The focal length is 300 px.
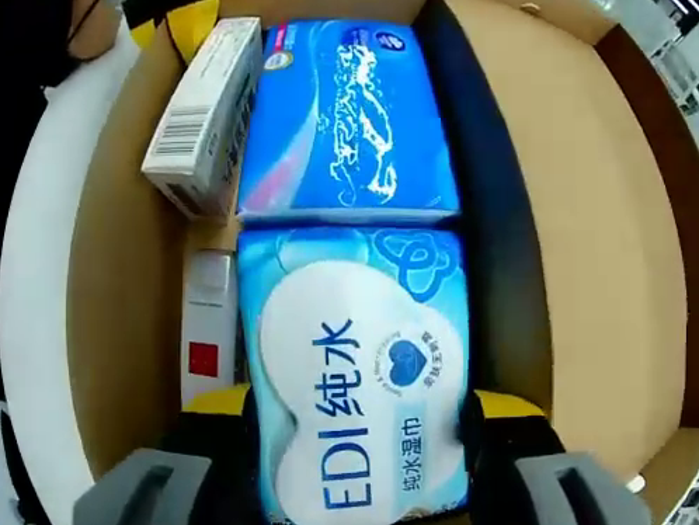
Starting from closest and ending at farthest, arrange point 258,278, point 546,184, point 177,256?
1. point 546,184
2. point 258,278
3. point 177,256

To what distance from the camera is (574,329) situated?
7.5 cm

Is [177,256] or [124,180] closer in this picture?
[124,180]

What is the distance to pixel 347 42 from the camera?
0.132m

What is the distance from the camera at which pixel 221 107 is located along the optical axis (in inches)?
4.66

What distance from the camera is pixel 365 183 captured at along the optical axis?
4.68 inches

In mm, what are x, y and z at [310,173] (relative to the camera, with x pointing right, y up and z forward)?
(-16, 37, 120)

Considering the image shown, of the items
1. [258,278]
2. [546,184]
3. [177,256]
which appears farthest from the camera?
[177,256]

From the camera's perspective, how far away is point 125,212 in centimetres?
10.3

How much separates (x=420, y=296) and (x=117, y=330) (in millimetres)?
129

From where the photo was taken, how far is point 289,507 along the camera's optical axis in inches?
3.34

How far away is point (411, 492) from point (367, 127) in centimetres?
15.7

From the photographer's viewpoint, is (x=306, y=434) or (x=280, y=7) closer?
(x=306, y=434)

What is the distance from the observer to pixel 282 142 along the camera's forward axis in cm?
12.2

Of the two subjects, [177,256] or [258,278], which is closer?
[258,278]

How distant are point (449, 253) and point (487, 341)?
0.041m

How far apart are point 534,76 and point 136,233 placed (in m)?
0.204

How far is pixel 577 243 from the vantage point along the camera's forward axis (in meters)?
0.081

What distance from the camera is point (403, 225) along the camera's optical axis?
0.124 m

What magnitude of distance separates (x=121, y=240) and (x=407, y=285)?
12.4cm

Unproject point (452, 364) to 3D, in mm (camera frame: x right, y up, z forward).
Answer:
(39, -39, 104)

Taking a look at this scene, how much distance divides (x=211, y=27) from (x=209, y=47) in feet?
0.058

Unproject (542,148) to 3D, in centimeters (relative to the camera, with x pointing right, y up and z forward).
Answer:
(7.3, 4.3, 8.9)
